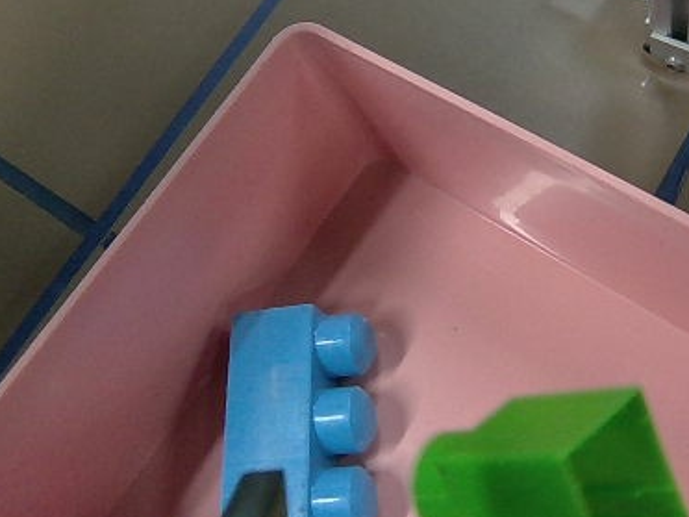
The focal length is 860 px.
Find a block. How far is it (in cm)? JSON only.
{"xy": [295, 412], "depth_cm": 35.0}
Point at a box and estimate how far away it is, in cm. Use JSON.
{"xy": [508, 271], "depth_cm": 38.8}
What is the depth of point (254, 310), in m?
0.41
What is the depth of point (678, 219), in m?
0.27
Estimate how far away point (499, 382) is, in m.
0.37
